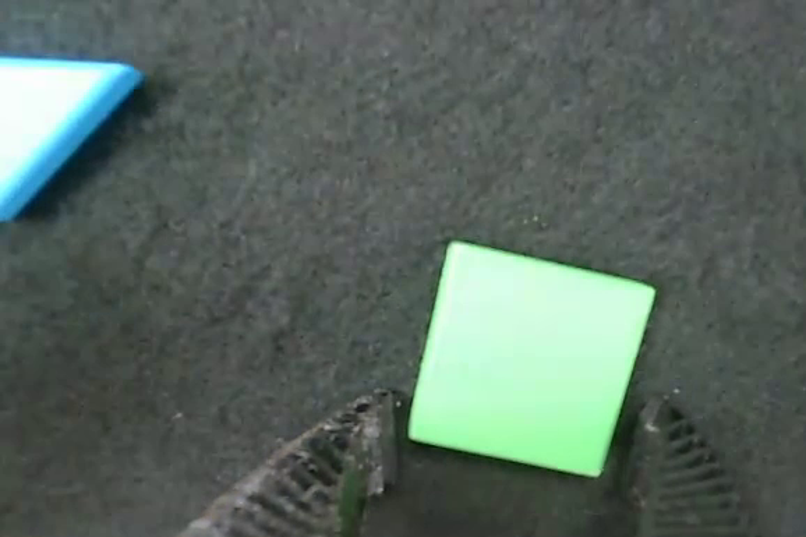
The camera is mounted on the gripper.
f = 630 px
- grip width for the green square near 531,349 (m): 0.037
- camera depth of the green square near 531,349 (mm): 114
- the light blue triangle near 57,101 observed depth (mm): 106
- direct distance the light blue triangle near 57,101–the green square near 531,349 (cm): 9.1
